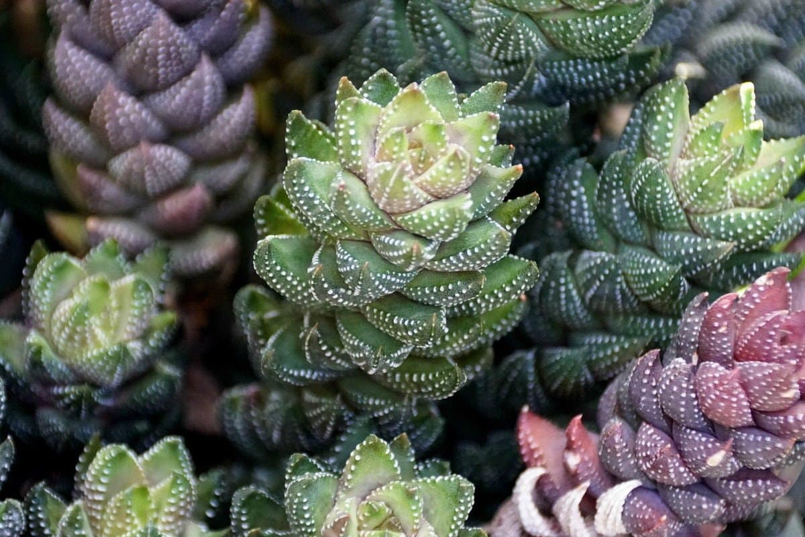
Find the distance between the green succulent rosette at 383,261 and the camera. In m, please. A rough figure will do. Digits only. 0.27
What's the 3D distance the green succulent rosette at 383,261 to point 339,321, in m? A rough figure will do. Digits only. 0.03
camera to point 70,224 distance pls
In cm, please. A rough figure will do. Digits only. 33
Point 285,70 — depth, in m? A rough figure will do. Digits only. 0.36
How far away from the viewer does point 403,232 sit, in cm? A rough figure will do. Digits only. 27
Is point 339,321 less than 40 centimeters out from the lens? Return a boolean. True
